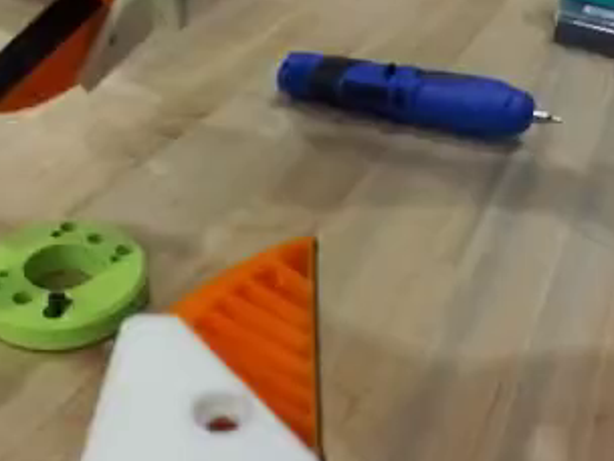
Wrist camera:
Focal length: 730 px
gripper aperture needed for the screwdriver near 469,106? 4.2 centimeters
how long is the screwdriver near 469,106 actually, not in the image 24.4 centimeters
